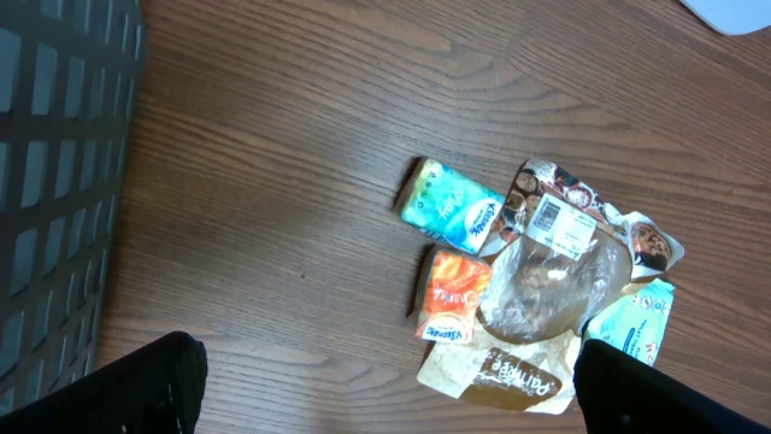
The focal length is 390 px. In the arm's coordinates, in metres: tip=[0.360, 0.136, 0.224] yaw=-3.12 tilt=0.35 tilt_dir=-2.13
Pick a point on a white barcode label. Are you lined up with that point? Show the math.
White barcode label: pixel (560, 228)
Where the gripper would land: (331, 213)
Error right in the image ≈ 0.187 m
Error up in the image ≈ -0.012 m
Image right, in the arm's axes = (cos(yaw), sin(yaw)) = (cos(-3.12), sin(-3.12)) = (-1.000, -0.022)
Image up, in the arm's axes = (-sin(yaw), cos(yaw)) = (0.022, -1.000)
Move = error right × image right + error up × image up = 0.187 × (-1.000, -0.022) + (-0.012) × (0.022, -1.000) = (-0.187, 0.008) m
Goal = tip + move = (0.360, 0.136) + (-0.187, 0.008) = (0.173, 0.144) m
Length of the move = √((-0.187)² + 0.008²) = 0.187 m
Lined up (within 0.02 m)? 0.187 ≥ 0.02, so no
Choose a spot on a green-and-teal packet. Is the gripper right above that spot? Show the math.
Green-and-teal packet: pixel (448, 205)
Where the gripper would land: (331, 213)
Error right in the image ≈ 0.089 m
Error up in the image ≈ 0.008 m
Image right, in the arm's axes = (cos(yaw), sin(yaw)) = (cos(-3.12), sin(-3.12)) = (-1.000, -0.022)
Image up, in the arm's axes = (-sin(yaw), cos(yaw)) = (0.022, -1.000)
Move = error right × image right + error up × image up = 0.089 × (-1.000, -0.022) + 0.008 × (0.022, -1.000) = (-0.089, -0.010) m
Goal = tip + move = (0.360, 0.136) + (-0.089, -0.010) = (0.271, 0.126) m
Length of the move = √((-0.089)² + (-0.010)²) = 0.090 m
Lined up (within 0.02 m)? 0.090 ≥ 0.02, so no
